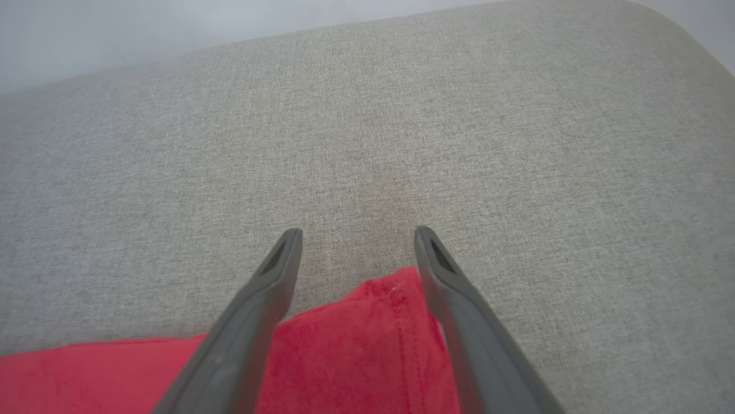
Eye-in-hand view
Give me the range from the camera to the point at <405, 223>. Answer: Roughly 13.5 cm from the viewpoint.
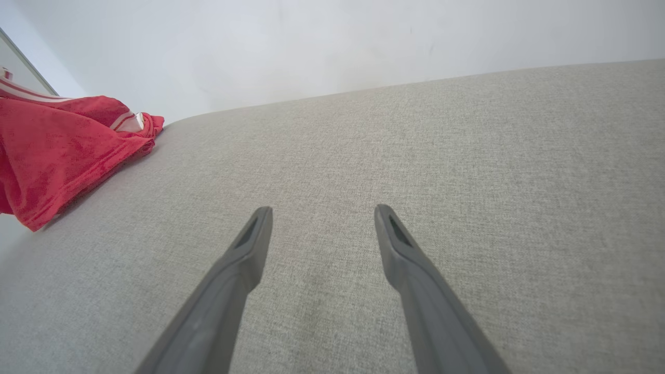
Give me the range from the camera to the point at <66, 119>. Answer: Roughly 31.0 cm from the viewpoint.
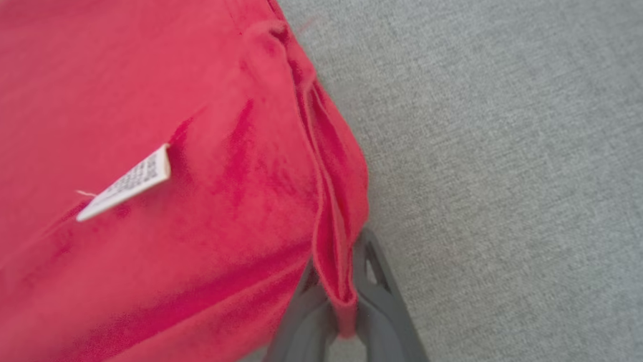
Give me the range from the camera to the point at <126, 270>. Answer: Roughly 14.5 cm from the viewpoint.
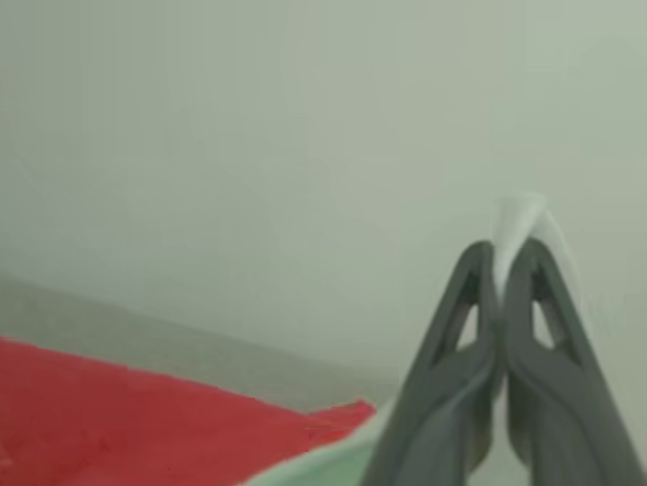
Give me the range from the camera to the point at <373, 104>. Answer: Roughly 63.5 cm from the viewpoint.
